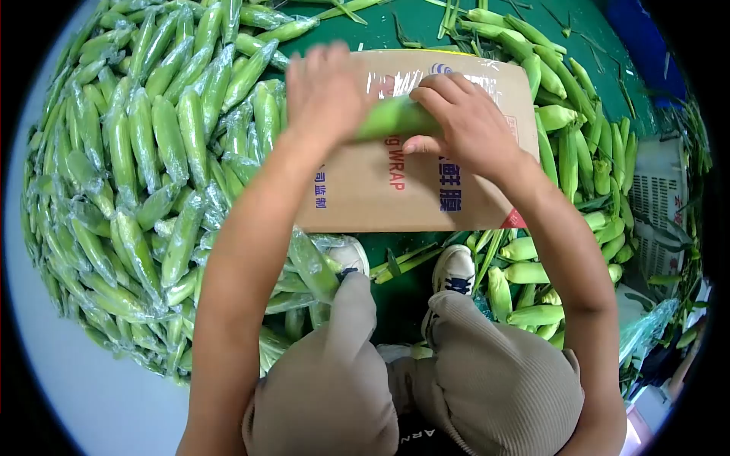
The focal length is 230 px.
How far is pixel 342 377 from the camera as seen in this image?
0.199m

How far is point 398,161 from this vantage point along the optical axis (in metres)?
0.337

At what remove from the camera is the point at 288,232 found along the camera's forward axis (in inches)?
9.88

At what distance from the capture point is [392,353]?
0.546 meters

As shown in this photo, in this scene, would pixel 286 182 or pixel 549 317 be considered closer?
pixel 286 182

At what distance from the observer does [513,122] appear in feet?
0.985

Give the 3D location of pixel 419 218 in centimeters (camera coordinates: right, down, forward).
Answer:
(8.5, -1.5, 34.6)

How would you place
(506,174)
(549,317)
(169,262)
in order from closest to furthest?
(506,174)
(169,262)
(549,317)

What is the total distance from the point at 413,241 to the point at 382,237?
7.7cm

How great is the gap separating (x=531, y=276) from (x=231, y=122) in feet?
2.759

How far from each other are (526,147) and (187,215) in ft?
1.948

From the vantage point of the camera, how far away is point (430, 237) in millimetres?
562

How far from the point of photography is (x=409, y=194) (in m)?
0.341

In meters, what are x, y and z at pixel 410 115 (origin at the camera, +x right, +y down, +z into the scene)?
(0.062, -0.147, 0.275)

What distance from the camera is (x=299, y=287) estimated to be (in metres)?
0.504

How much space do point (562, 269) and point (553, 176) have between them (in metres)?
0.320

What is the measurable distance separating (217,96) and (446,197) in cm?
51.1

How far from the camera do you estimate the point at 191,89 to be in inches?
12.55

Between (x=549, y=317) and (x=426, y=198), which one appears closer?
(x=426, y=198)

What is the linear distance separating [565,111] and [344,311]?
0.635 meters

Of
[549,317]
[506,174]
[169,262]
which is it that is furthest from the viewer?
[549,317]

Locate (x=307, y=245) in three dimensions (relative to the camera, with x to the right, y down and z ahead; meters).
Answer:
(-0.087, 0.027, 0.366)
